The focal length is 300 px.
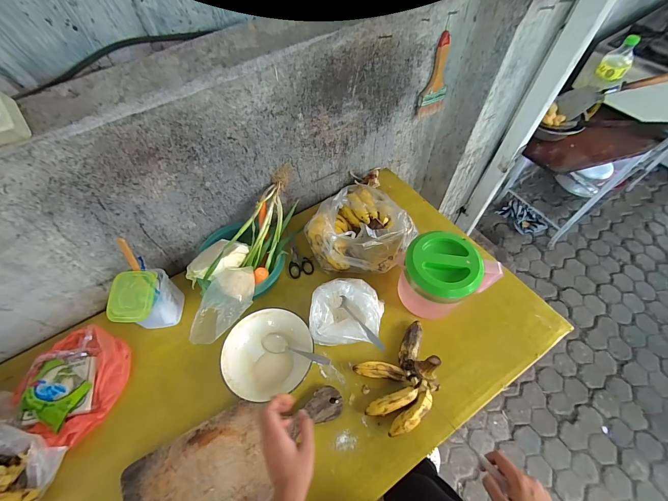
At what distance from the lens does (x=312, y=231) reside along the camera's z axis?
66.7 cm

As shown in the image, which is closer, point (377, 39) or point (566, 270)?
point (377, 39)

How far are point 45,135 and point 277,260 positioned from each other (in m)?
0.409

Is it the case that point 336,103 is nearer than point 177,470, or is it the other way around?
point 177,470

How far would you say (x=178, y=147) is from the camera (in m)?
0.531

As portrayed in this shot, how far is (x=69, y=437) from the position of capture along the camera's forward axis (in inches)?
20.31

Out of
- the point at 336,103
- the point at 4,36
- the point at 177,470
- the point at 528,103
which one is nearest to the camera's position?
the point at 4,36

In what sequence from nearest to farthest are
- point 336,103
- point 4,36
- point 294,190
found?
point 4,36
point 336,103
point 294,190

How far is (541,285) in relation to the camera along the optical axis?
4.882 feet

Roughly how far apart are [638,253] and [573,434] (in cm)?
100.8

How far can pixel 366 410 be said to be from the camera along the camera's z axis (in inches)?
21.05

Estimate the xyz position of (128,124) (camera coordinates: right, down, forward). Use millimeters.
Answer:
(-317, -193, 463)

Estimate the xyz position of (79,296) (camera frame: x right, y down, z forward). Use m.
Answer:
(-0.528, 0.094, 0.624)

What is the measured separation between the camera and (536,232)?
160.5 cm

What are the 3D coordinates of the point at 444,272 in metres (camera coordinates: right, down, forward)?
(0.198, 0.040, 0.541)

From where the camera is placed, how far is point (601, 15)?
0.649 metres

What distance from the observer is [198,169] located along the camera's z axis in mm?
580

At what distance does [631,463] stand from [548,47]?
1443 mm

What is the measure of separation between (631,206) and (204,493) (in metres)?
2.293

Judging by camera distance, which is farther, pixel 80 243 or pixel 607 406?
pixel 607 406

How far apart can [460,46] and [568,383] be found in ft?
4.384

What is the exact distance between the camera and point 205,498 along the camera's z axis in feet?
1.565

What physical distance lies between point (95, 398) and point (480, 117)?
108.5 centimetres
